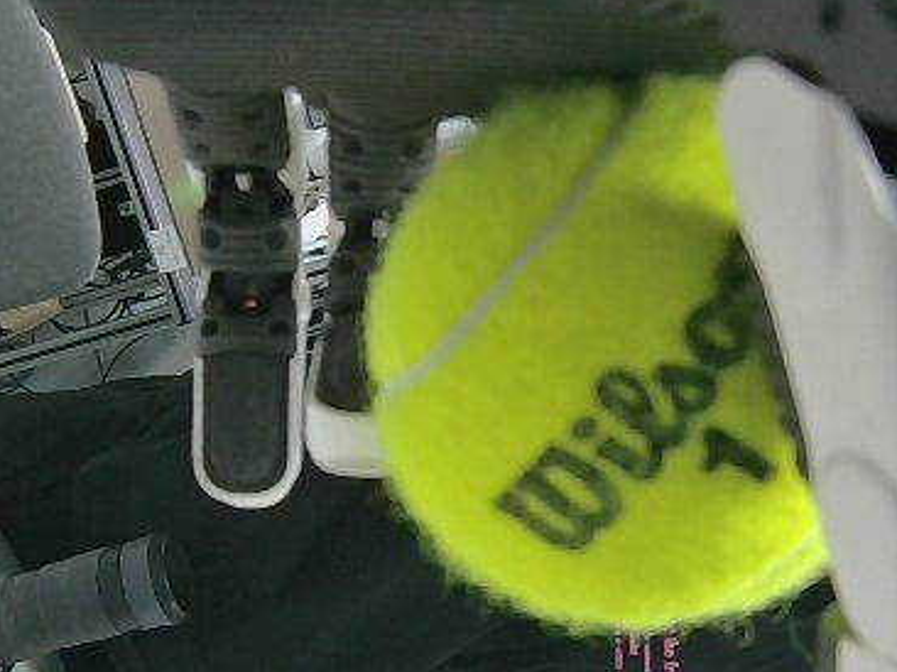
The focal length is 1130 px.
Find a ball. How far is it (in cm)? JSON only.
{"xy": [596, 366], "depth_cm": 10.1}
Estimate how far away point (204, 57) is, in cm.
9.4
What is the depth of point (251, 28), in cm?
9.0
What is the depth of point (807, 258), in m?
0.079
